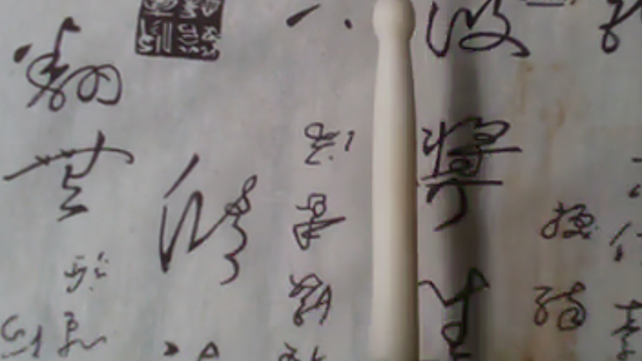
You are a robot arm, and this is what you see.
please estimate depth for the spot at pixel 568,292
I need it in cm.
about 30.1 cm
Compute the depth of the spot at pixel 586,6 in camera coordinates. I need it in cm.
about 30.3 cm
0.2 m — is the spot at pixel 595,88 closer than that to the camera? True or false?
false
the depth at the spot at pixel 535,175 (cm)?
about 30.4 cm
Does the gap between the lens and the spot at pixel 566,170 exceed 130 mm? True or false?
true
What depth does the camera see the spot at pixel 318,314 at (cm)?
about 31.1 cm
